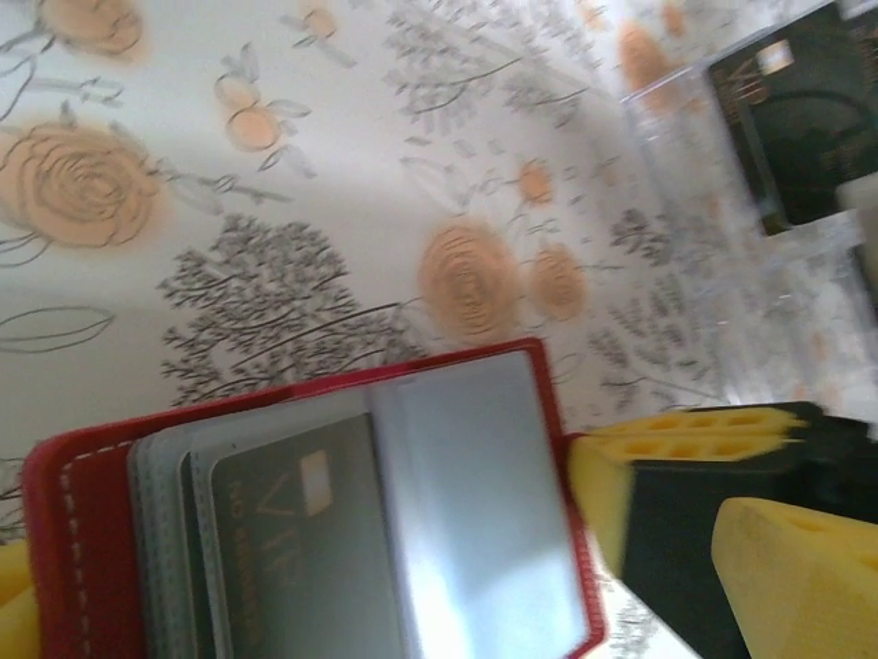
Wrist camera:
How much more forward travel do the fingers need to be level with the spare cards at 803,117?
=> 18.2 cm
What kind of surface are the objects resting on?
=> They rest on a white surface printed with flowers and leafy branches.
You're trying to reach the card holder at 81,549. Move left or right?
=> Left
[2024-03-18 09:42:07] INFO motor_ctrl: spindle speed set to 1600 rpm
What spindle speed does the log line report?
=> 1600 rpm
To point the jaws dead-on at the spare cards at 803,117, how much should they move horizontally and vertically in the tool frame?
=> Right 15.6 cm and up 5.5 cm
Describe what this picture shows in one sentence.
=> A close-up from a gripper with yellow and black fingers shows an open red wallet-like holder with dark cards in clear sleeves, and a clear plastic holder with another dark card nearby.
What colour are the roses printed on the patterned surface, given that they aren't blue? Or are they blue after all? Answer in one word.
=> Orange
